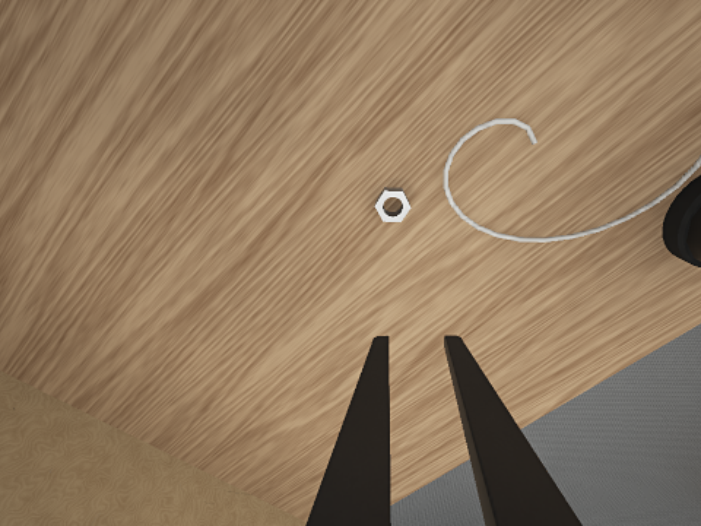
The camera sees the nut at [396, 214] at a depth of 270 mm.
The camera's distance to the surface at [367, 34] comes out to 226 mm.
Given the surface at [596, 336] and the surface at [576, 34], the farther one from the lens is the surface at [596, 336].
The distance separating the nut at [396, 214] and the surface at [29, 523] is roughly 432 mm.
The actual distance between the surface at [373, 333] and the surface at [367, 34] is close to 257 mm.
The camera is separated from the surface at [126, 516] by 376 mm.
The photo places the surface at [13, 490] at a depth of 342 mm.
